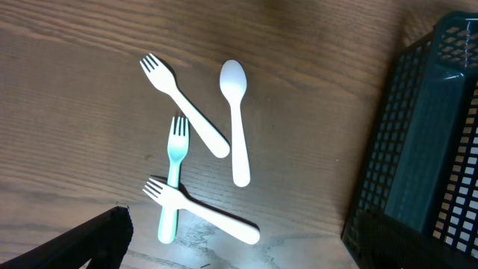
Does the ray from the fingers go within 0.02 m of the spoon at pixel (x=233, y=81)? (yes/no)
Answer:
Yes.
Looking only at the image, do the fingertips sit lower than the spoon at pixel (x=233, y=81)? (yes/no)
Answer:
Yes.
